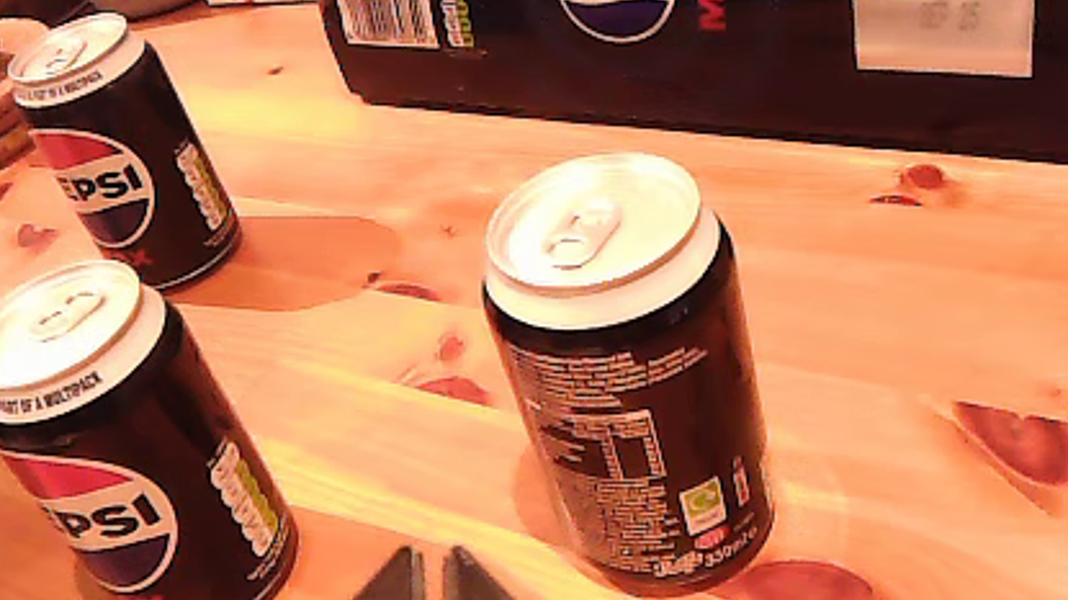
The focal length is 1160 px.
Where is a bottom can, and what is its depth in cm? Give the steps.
Position in the image: (101, 408)
Opposite edges: (41, 505), (227, 399)
Span in pixels = √((227 − 41)² + (505 − 399)²) = 214 px
True span ≈ 6.0 cm
Distance = focal length × true span / span in pixels = 1160 × 6.0 / 214 = 32.5 cm
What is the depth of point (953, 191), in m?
0.425
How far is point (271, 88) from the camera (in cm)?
67.4
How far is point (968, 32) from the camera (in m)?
0.405
